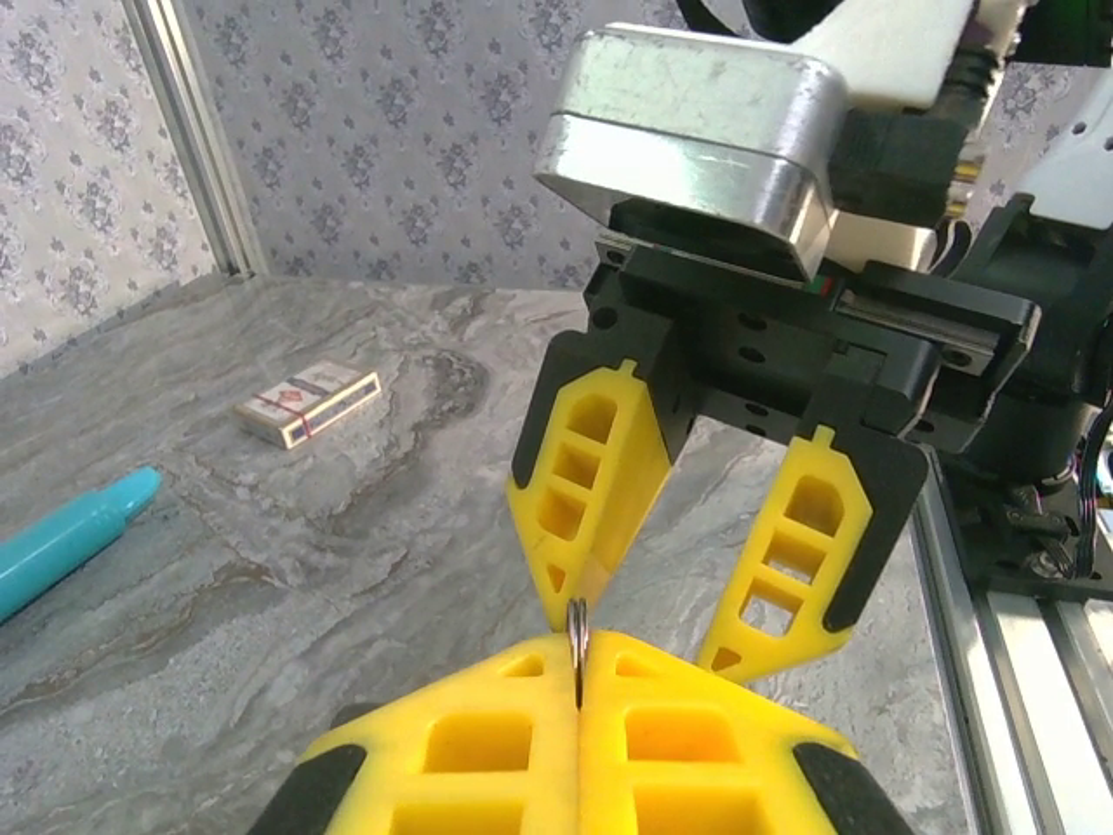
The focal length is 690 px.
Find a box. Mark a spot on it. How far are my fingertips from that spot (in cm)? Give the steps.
Where the fingertips would meet: pixel (574, 675), depth ≈ 9.3 cm
Box: pixel (287, 413), depth ≈ 47.6 cm
Forward = object depth − fingertip depth = 47.6 − 9.3 = 38.3 cm
Right of the fingertips ≈ -19.5 cm
Down from the fingertips ≈ -3.9 cm
Total distance = √(forward² + right² + down²) = √(38.3² + (-19.5)² + (-3.9)²) = 43.2 cm
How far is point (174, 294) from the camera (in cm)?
73.2
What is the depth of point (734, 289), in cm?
14.9
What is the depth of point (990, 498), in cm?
37.2
